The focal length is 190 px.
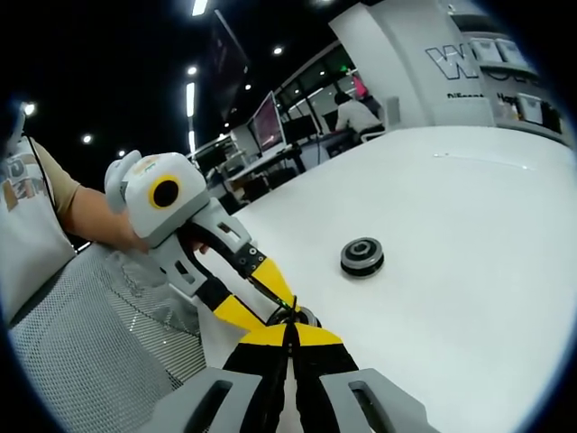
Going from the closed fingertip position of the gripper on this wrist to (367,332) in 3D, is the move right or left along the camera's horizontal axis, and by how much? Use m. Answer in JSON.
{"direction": "right", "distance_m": 0.052}

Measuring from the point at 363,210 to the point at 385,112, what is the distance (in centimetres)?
172.8

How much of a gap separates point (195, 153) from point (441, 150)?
5.049 m

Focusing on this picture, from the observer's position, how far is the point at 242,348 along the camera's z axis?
6.9 cm

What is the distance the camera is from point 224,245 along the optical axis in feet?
0.505

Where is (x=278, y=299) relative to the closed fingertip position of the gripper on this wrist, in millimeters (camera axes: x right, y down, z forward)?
(-14, -7, 15)

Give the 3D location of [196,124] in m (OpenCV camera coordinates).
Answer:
(-2.071, -2.309, 3.378)

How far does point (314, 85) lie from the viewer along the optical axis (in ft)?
10.004

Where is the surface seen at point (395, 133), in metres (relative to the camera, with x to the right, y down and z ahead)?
(0.536, -0.486, 0.784)

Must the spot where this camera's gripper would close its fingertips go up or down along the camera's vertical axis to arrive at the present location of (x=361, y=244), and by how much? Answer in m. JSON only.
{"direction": "up", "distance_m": 0.046}

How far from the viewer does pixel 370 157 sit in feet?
1.760

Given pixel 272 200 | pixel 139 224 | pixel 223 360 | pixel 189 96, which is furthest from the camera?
pixel 189 96

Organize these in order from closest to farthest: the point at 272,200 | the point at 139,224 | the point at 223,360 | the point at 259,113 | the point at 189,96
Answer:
the point at 139,224
the point at 223,360
the point at 272,200
the point at 259,113
the point at 189,96

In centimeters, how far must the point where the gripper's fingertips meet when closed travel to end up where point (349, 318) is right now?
4.5

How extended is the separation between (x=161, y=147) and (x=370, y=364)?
4746mm

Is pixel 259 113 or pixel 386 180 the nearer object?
pixel 386 180

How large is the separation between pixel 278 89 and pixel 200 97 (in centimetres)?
176.7

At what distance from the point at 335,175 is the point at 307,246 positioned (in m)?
0.313

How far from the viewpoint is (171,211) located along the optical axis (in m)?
0.133

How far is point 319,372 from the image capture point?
5.5 cm

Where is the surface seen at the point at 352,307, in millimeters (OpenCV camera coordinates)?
(51, 66, 144)

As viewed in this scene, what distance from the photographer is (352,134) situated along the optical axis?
1908mm

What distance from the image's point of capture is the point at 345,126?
6.048ft

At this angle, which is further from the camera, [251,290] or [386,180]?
[386,180]

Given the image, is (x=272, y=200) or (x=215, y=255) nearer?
(x=215, y=255)

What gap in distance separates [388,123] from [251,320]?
6.346ft

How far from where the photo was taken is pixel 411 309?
0.114 metres
